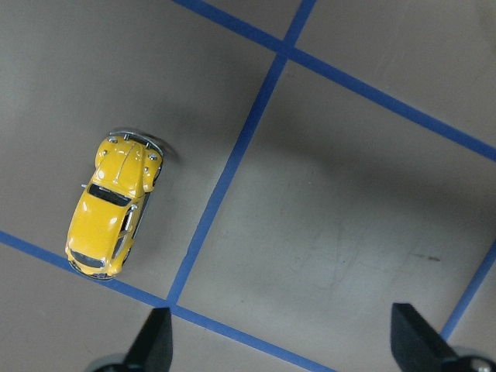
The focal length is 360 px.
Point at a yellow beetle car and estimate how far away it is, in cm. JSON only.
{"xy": [107, 216], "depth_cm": 26.3}
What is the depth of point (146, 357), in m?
0.11
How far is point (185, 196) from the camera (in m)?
0.30
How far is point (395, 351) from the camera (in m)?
0.14
